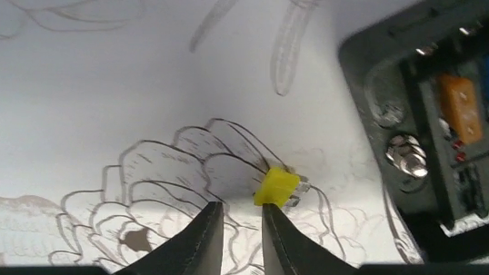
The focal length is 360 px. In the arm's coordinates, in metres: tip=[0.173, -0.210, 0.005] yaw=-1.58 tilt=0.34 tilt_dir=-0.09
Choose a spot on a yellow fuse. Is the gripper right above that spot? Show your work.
Yellow fuse: pixel (282, 188)
Going straight down, the gripper lands at: (230, 206)
Gap right in the picture: about 0.021 m
Gap up in the picture: about 0.011 m
Picture right, in the arm's axes = (cos(yaw), sin(yaw)) = (cos(-1.58), sin(-1.58)) = (-0.009, -1.000)
Picture up, in the arm's axes = (-sin(yaw), cos(yaw)) = (1.000, -0.009)
Move = gap right * picture right + gap up * picture up = 0.021 * (-0.009, -1.000) + 0.011 * (1.000, -0.009) = (0.011, -0.021) m
Target = tip + move = (0.173, -0.210) + (0.011, -0.021) = (0.184, -0.231) m
Length of the move = sqrt(0.011^2 + (-0.021)^2) = 0.024 m
Lined up (within 0.02 m)? 0.024 >= 0.02, so no
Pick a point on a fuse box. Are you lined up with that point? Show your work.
Fuse box: pixel (439, 74)
Going straight down, the gripper lands at: (230, 206)
Gap right in the picture: about 0.058 m
Gap up in the picture: about 0.064 m
Picture right, in the arm's axes = (cos(yaw), sin(yaw)) = (cos(-1.58), sin(-1.58)) = (-0.009, -1.000)
Picture up, in the arm's axes = (-sin(yaw), cos(yaw)) = (1.000, -0.009)
Move = gap right * picture right + gap up * picture up = 0.058 * (-0.009, -1.000) + 0.064 * (1.000, -0.009) = (0.063, -0.059) m
Target = tip + move = (0.173, -0.210) + (0.063, -0.059) = (0.236, -0.269) m
Length of the move = sqrt(0.063^2 + (-0.059)^2) = 0.086 m
Lined up (within 0.02 m)? 0.086 >= 0.02, so no
